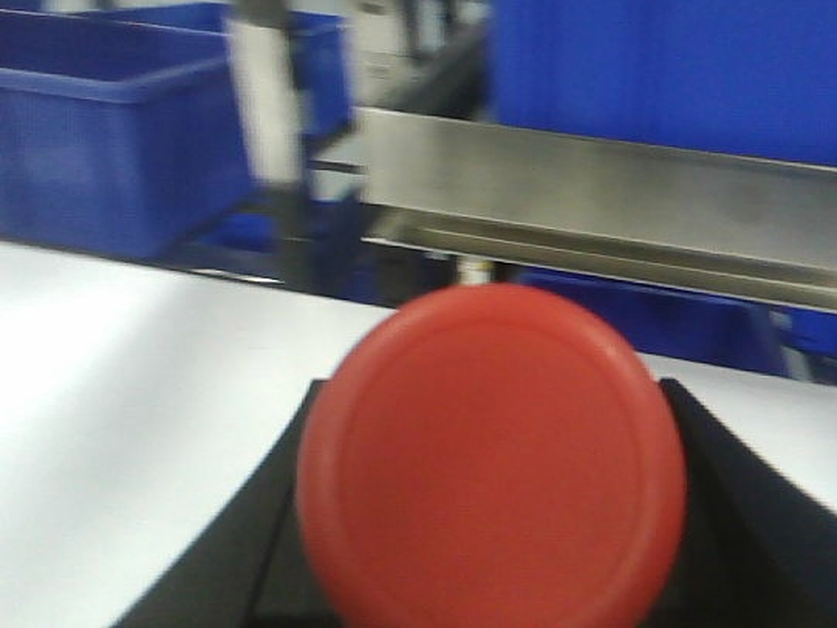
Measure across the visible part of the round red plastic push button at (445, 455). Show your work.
Actual size ~ 4.2 cm
Edges: (299, 455), (684, 455)
Apparent size = 684 - 299 = 385 px
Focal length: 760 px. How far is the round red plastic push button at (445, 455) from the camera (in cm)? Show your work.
Depth = focal length * actual size / apparent size = 760 * 4.2 / 385 = 8.3 cm
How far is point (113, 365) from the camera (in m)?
0.549
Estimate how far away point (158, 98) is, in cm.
69.8
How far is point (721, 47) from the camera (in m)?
0.463
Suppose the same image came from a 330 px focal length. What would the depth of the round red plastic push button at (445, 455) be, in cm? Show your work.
Depth = focal length * actual size / apparent size = 330 * 4.2 / 385 = 3.6 cm
